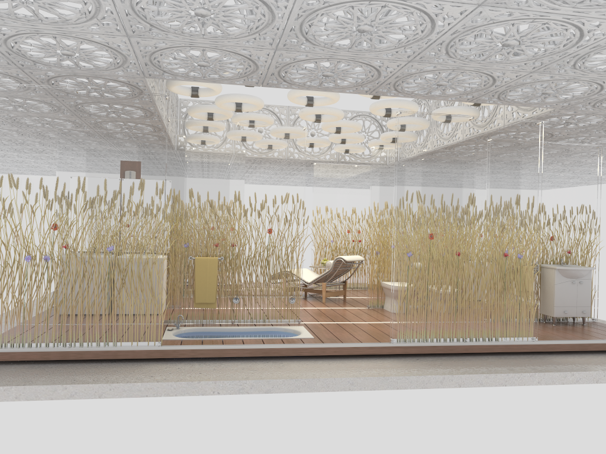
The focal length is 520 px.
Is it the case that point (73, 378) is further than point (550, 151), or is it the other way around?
point (550, 151)

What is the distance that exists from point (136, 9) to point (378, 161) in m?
5.29

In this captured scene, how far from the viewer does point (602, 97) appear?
5778mm

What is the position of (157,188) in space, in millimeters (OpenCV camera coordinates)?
(-1493, -398, 5392)

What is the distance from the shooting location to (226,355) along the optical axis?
5.55 m

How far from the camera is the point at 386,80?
211 inches

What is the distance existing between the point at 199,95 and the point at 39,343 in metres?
3.67

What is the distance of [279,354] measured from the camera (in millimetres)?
5646

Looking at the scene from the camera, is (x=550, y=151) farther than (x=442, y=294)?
Yes

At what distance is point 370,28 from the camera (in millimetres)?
3957

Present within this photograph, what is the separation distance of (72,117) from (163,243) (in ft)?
5.06

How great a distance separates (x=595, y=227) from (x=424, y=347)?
369 centimetres

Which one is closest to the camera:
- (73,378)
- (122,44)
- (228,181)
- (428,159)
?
(122,44)

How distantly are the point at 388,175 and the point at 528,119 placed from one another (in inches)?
89.0

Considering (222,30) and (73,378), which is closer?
(222,30)

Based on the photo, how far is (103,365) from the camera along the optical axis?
17.2ft

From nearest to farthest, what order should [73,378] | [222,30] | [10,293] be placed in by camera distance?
[222,30] < [73,378] < [10,293]

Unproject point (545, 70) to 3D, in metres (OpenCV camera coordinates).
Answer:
(2.25, -1.45, 4.85)

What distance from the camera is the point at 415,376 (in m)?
5.19

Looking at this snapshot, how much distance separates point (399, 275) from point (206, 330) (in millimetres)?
2460

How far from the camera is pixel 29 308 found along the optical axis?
5175 millimetres

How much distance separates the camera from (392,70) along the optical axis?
4998mm

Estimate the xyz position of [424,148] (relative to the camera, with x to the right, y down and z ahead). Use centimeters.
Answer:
(136, -89, 591)
